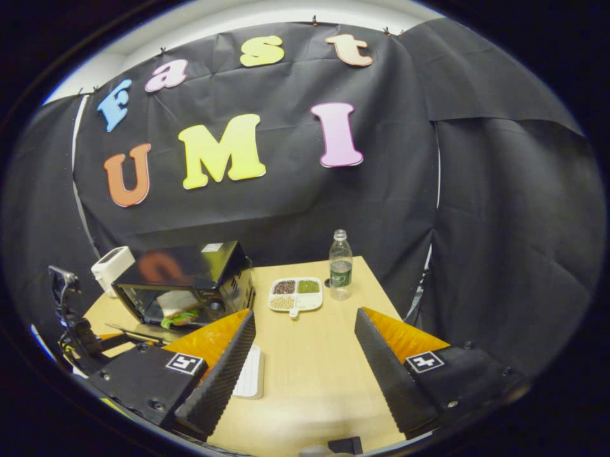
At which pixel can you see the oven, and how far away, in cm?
(187, 282), 36.0 cm

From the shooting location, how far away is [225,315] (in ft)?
1.238

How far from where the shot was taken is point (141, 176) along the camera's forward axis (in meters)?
0.652

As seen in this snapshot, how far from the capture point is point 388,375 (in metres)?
0.068

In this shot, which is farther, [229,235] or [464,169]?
[229,235]

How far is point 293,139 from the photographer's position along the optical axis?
2.271 ft

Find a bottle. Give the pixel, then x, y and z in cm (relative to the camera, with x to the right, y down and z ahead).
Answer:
[340,264], at (8.8, 10.3, 50.0)

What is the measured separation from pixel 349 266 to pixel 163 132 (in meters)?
0.932

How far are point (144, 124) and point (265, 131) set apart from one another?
1.936 ft

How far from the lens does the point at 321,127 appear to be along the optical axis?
0.678 metres

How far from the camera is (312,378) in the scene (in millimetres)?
302

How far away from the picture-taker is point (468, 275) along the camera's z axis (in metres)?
0.581

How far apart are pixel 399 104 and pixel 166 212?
1.101 m

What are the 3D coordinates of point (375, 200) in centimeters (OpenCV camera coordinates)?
(27.6, -12.6, 76.9)

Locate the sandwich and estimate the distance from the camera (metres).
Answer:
(177, 314), 0.411 metres

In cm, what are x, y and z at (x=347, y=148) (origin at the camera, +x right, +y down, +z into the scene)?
(16.1, -33.8, 69.9)

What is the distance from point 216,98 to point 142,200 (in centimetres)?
58.8

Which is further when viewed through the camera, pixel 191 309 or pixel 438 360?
pixel 191 309

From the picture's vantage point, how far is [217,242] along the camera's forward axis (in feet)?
2.616
